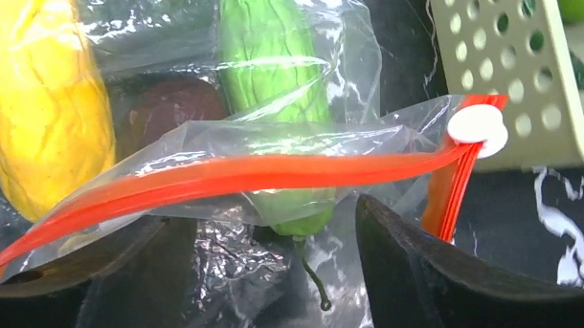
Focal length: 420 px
To give the long green plastic cucumber more sideways clearance from the white slider, which way should the long green plastic cucumber be slid in the image, left or right?
Options: right | left
left
Drag the white slider horizontally toward the nearest side edge of the frame. Which of its sides is at the front, right or left?
Options: right | left
right
Were the photo printed and hung upside down on a wall, which of the white slider or the long green plastic cucumber would be seen nearer the floor?
Options: the white slider | the long green plastic cucumber
the long green plastic cucumber
